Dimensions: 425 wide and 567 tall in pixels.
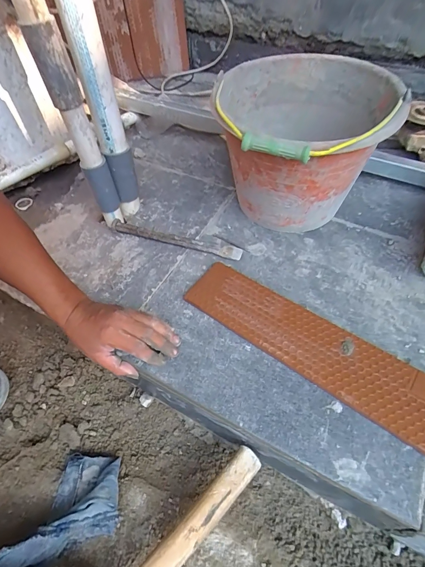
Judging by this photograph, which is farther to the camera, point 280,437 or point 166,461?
point 166,461

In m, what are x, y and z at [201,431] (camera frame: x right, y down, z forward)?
(-0.016, 0.222, 0.466)

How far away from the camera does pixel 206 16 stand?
0.972 m

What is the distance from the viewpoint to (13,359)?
544 mm

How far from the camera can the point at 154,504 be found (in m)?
0.397

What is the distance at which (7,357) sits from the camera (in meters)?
0.546

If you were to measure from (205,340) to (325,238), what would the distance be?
0.284 metres

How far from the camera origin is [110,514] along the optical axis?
14.39 inches

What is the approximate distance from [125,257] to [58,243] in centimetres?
13.6

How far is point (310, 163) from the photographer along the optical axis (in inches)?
15.84

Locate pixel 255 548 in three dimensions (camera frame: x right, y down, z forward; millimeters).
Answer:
(52, 317, 371)

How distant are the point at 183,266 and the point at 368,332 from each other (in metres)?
0.295

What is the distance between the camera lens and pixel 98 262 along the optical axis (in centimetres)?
53.4

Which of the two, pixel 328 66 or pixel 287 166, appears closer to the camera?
pixel 287 166

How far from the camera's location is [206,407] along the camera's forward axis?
0.388 m

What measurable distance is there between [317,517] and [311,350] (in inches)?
8.57

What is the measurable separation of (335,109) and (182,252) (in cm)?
38.0

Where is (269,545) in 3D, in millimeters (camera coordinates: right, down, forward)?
(69, 317, 375)

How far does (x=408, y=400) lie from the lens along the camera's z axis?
367 millimetres

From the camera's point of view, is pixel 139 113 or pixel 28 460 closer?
pixel 28 460

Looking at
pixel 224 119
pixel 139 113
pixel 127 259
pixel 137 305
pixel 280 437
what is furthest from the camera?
pixel 139 113

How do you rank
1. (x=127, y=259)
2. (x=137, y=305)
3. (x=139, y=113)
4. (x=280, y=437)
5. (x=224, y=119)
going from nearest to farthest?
(x=280, y=437) → (x=224, y=119) → (x=137, y=305) → (x=127, y=259) → (x=139, y=113)

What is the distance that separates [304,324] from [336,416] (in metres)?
0.121
